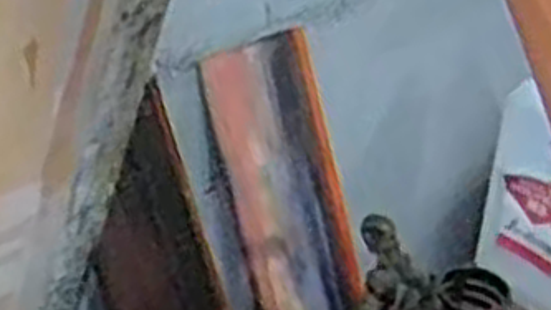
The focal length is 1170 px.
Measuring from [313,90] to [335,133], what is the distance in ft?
0.120

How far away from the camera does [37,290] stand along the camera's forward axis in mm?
614

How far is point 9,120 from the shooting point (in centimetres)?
47.0

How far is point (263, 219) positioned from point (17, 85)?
0.413 m

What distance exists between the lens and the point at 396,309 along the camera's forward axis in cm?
82.7

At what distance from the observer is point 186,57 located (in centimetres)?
81.3

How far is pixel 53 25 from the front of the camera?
44.1 cm

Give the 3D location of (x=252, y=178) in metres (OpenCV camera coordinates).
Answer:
(-0.017, 0.017, 0.844)

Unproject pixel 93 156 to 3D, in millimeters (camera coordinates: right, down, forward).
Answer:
(-85, 1, 542)

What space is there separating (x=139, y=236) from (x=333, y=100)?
192 millimetres

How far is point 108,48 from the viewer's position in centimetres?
48.1

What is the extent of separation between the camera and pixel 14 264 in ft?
1.884

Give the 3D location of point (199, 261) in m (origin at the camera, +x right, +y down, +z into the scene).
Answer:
(-0.053, 0.074, 0.812)

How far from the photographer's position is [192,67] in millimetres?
819

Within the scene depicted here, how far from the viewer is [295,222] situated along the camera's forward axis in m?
0.868
